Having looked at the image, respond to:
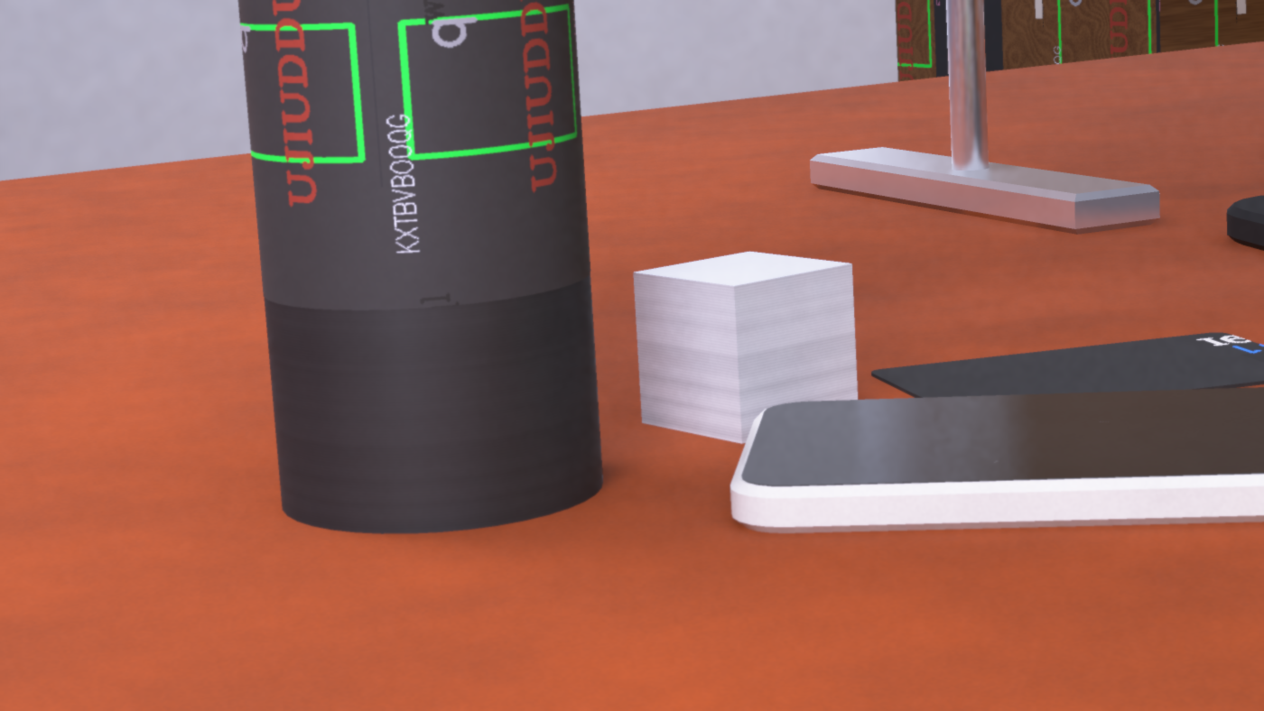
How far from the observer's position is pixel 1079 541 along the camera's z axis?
42.1 centimetres

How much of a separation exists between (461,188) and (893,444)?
9.1cm

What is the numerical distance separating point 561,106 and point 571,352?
0.044m

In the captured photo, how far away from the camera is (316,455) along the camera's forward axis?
456 millimetres

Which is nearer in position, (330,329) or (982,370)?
(330,329)

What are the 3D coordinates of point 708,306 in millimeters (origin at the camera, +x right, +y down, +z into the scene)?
(15, -10, 508)

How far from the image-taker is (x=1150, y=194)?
2.493ft

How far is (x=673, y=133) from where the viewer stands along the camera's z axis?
110.7 cm

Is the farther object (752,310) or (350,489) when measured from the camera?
(752,310)

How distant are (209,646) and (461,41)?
11.4 centimetres

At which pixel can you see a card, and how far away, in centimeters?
(1092, 369), 55.4 centimeters

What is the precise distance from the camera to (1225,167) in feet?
2.907

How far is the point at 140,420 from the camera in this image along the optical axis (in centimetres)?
56.4

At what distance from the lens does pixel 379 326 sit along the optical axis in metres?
0.445

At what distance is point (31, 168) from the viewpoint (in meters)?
3.335

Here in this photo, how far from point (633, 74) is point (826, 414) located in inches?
103.76

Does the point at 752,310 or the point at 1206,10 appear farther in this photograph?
the point at 1206,10

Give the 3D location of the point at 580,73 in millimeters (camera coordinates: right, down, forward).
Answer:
(-62, -342, 3118)
